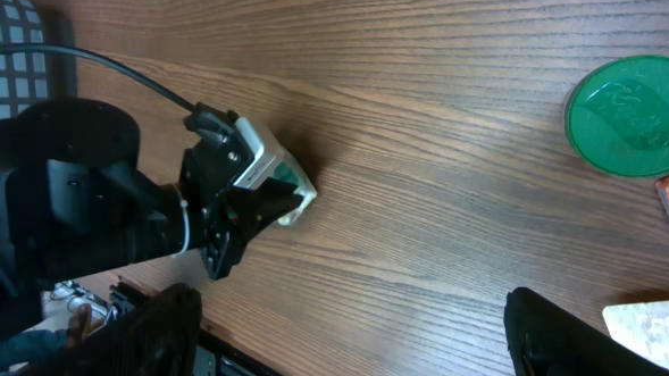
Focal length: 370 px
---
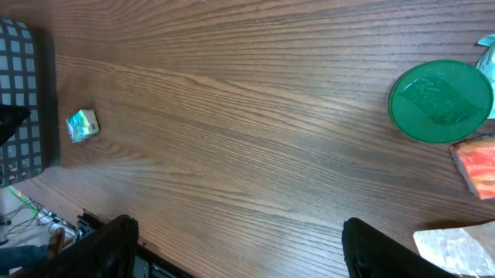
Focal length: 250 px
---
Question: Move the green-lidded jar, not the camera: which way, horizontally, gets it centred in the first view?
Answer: left

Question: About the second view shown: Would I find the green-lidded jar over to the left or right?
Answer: right

